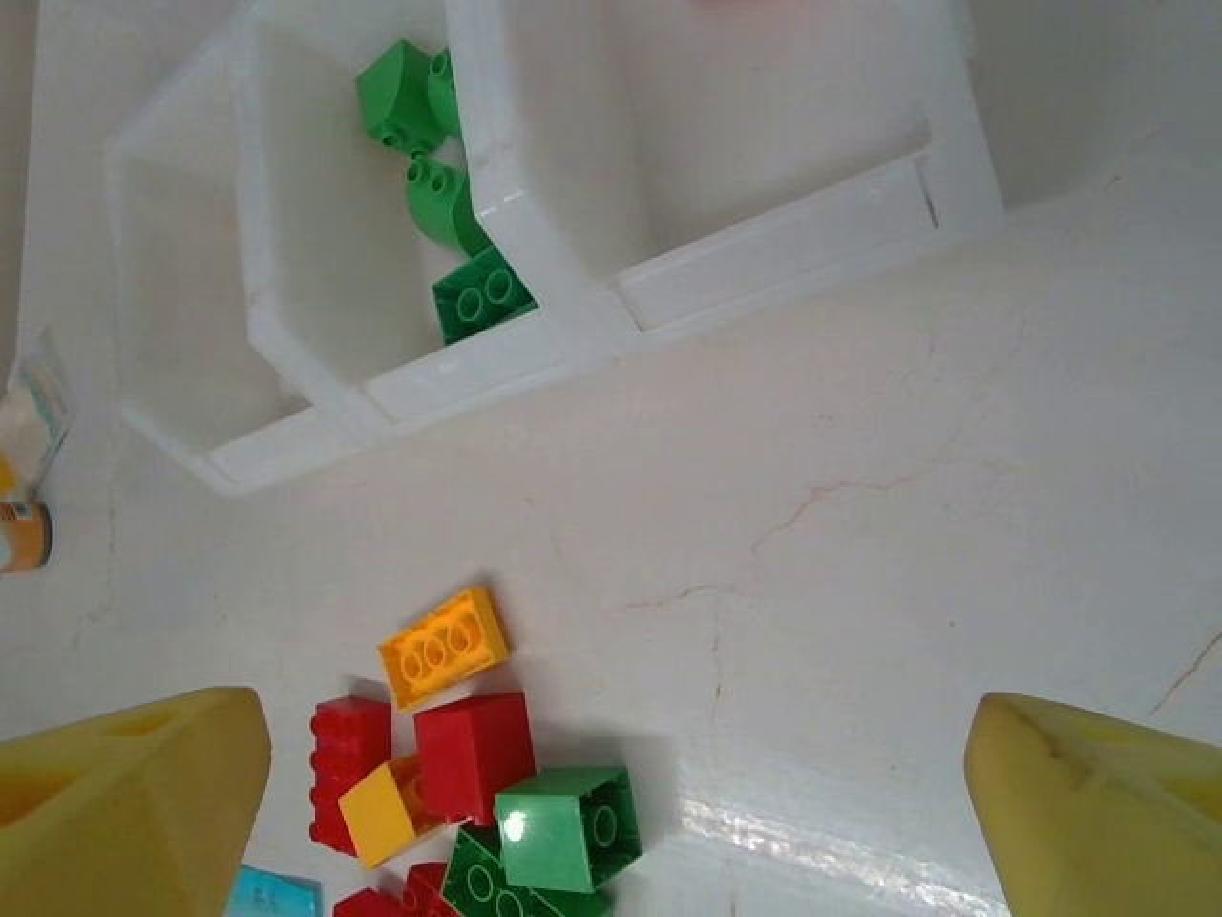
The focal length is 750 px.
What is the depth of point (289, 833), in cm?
38.7
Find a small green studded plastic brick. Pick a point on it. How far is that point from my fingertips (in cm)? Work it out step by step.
Where the fingertips would meet: pixel (618, 726), depth ≈ 9.4 cm
Small green studded plastic brick: pixel (566, 820), depth ≈ 25.0 cm
Forward = object depth - fingertip depth = 25.0 - 9.4 = 15.6 cm
Right of the fingertips ≈ -1.5 cm
Down from the fingertips ≈ 8.8 cm
Distance = sqrt(forward^2 + right^2 + down^2) = sqrt(15.6^2 + (-1.5)^2 + 8.8^2) = 18.0 cm
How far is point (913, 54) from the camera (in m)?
0.17
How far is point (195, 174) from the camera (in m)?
0.38
